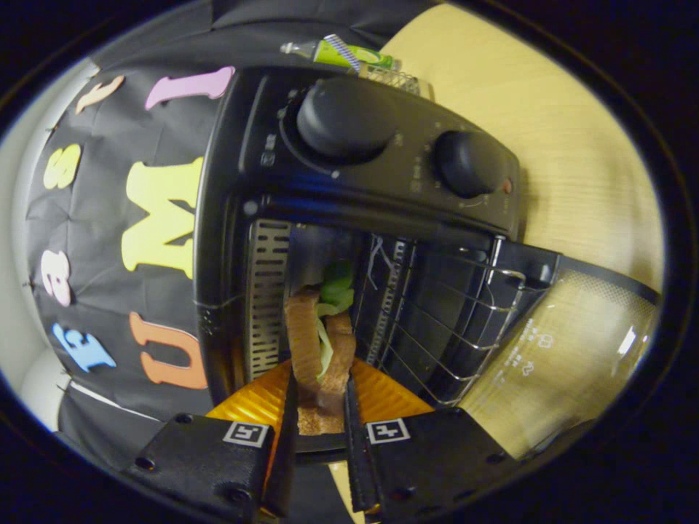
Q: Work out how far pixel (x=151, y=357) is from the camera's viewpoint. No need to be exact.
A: Close to 52 cm.
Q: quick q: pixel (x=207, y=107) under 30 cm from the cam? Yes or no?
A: no
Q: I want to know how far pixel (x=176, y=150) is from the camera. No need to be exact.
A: Its depth is about 45 cm.
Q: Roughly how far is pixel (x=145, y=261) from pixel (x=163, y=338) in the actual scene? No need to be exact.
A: 28 cm or so.
